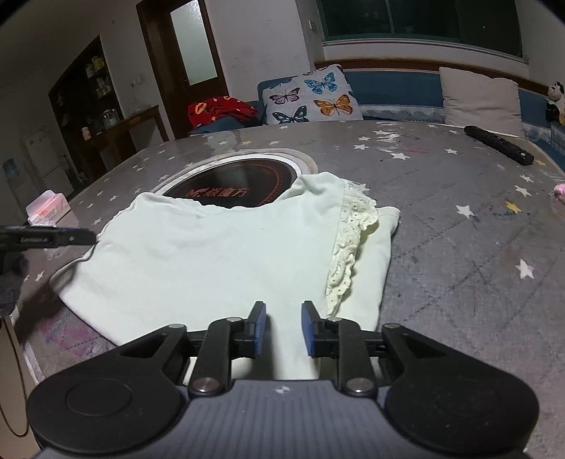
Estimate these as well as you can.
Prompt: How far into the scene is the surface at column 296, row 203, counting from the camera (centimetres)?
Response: Around 22.9 centimetres.

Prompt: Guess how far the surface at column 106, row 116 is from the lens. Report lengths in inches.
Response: Estimated at 88.6 inches.

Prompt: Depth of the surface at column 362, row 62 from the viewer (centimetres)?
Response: 173.4 centimetres.

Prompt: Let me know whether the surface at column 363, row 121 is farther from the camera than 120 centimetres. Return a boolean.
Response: false

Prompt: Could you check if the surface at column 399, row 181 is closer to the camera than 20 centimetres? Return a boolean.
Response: false

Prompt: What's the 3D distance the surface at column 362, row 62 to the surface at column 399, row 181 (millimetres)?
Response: Roughly 2106 millimetres.

